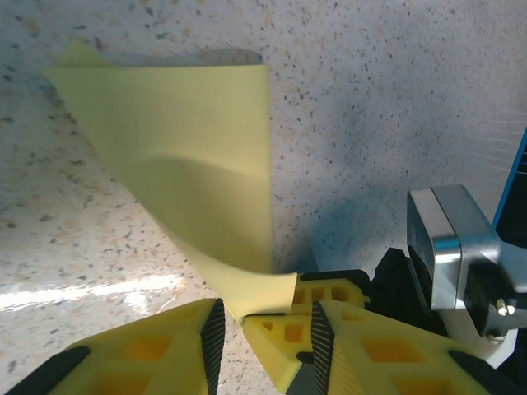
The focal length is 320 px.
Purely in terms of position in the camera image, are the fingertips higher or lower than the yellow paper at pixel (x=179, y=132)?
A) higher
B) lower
B
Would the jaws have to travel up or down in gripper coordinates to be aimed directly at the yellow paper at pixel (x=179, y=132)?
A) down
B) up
B
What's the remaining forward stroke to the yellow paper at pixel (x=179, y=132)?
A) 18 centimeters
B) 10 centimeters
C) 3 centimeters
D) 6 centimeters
D
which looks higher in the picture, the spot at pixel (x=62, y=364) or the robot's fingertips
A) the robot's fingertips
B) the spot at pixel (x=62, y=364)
A
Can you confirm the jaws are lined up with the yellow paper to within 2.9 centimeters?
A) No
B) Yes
A
